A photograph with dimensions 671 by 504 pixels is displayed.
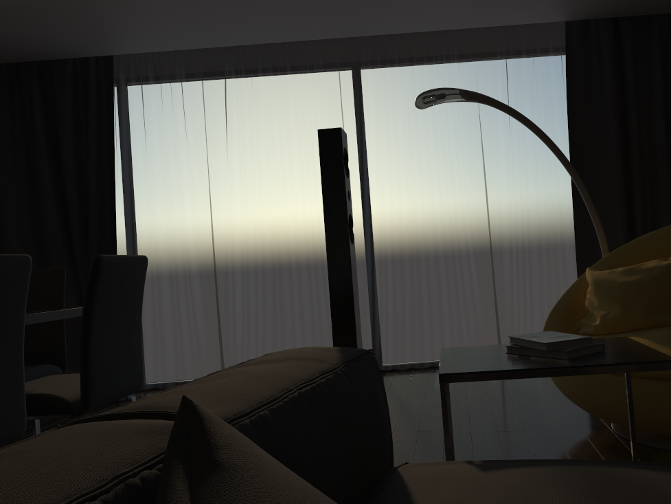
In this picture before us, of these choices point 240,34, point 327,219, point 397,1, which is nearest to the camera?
point 327,219

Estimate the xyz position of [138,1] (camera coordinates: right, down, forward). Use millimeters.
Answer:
(-1152, -1475, 3685)

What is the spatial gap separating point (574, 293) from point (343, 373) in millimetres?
2397

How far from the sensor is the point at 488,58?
4728 millimetres

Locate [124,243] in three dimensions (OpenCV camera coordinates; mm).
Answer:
(-1641, -67, 4945)

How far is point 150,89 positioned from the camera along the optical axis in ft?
16.3

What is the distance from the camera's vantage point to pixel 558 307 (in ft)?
10.5

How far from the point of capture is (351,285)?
1.79 metres

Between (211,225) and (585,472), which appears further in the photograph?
(211,225)

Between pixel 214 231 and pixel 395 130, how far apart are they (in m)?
1.63

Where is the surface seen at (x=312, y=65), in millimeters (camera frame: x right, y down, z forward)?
(-180, -1479, 4826)

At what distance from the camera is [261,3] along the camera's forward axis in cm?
375

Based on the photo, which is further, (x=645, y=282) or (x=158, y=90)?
(x=158, y=90)

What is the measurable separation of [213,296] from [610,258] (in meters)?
3.00

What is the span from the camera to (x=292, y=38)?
433cm

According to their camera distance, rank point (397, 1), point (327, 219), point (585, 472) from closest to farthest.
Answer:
point (585, 472), point (327, 219), point (397, 1)

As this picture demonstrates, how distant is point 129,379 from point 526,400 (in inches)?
85.0

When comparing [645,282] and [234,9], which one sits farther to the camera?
[234,9]

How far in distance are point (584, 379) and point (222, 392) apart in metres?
2.07

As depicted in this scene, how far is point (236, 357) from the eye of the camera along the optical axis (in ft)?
16.0

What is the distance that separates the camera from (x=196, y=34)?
4.20 m

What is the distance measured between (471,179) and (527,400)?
1920 mm

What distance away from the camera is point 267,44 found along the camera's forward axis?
490 cm
